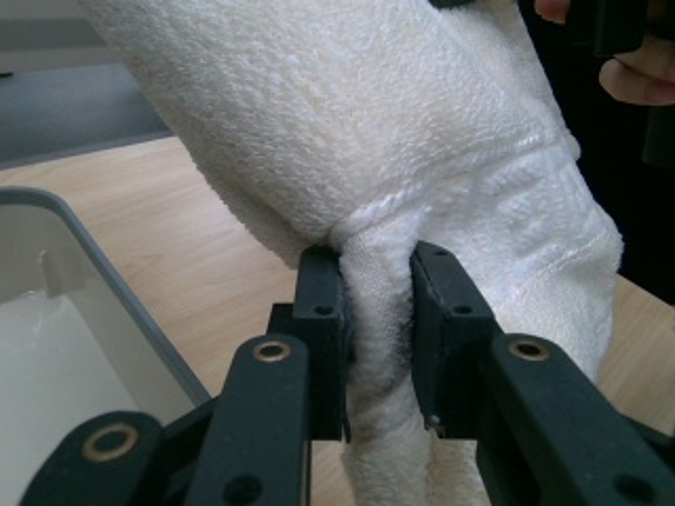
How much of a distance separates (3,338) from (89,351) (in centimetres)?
5.7

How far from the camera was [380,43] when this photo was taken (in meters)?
0.099

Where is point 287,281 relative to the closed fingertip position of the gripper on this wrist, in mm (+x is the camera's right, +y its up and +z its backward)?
(-50, -18, -276)

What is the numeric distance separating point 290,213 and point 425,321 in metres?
0.034

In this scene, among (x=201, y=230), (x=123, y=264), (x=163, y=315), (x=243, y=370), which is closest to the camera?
(x=243, y=370)

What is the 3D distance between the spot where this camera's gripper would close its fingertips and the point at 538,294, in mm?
48

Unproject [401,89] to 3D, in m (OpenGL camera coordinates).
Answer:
(0.014, 0.036, -0.100)

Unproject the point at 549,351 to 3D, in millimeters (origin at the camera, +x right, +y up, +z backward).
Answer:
(32, -15, -70)

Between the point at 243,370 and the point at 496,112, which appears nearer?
the point at 243,370

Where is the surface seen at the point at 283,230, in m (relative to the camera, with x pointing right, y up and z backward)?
(-0.012, 0.005, -0.100)

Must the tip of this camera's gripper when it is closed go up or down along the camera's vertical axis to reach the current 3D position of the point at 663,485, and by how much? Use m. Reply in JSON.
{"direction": "down", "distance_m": 0.017}

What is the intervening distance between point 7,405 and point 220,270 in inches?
6.78

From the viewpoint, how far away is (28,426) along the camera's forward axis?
0.255 metres

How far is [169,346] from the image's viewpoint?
21.7 centimetres

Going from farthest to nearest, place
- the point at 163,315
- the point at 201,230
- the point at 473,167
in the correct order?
the point at 201,230
the point at 163,315
the point at 473,167

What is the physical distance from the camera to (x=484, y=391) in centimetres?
7.5

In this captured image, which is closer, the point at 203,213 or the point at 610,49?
the point at 610,49

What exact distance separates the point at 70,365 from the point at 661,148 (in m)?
0.357

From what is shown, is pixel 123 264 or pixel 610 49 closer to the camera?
pixel 610 49

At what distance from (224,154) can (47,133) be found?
1.725 meters

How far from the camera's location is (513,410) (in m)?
0.062

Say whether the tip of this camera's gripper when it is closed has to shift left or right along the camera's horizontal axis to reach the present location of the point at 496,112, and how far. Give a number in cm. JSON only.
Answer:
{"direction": "right", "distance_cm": 3.4}

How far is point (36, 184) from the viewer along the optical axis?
1.405ft

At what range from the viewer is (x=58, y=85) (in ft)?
5.796

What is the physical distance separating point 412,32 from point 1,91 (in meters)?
2.066

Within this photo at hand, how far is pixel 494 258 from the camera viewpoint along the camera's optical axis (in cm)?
12.1

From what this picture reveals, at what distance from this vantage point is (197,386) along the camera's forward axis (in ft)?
0.665
